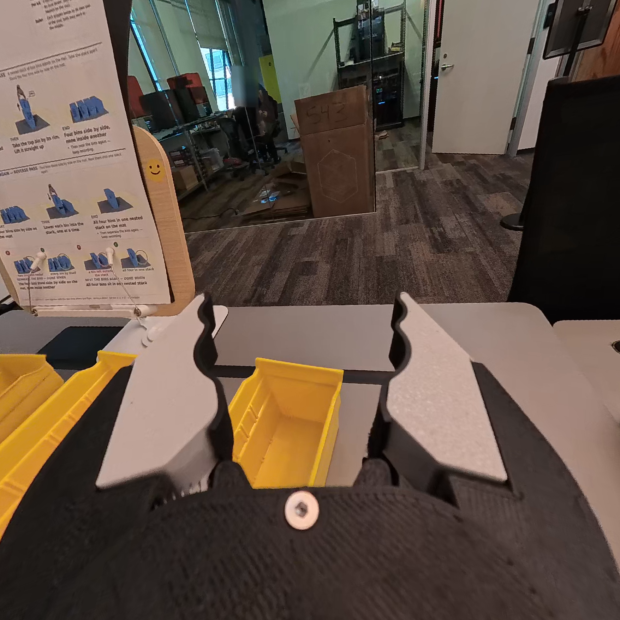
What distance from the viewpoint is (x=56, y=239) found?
1.301 ft

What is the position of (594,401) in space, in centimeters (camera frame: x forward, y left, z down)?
(33.8, -33.4, 10.8)

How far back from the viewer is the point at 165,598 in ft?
0.132

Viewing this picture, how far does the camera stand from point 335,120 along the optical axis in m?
2.240

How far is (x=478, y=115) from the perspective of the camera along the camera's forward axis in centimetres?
331.1

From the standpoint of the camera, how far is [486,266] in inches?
68.50

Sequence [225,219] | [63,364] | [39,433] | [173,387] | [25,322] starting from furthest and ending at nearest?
[225,219] → [25,322] → [63,364] → [39,433] → [173,387]

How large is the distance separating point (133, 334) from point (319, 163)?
92.10 inches

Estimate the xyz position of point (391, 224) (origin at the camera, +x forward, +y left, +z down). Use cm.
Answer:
(243.6, -68.6, -72.9)

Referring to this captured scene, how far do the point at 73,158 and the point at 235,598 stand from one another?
1.557 ft

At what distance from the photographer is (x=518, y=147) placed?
3148 mm

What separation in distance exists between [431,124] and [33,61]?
16.225 ft

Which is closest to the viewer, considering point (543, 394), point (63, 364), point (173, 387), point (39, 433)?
point (173, 387)

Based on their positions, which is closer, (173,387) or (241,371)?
(173,387)

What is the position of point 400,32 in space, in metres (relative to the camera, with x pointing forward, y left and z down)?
(4.522, -1.421, -4.346)

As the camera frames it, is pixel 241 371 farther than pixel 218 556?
Yes

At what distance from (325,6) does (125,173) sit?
6.671 metres

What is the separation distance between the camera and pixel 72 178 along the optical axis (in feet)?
1.173

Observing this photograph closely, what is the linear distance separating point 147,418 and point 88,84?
0.426m

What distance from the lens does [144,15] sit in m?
4.204

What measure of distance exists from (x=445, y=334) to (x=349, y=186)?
8.848ft

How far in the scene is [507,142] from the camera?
3.268 metres

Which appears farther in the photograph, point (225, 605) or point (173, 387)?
point (173, 387)
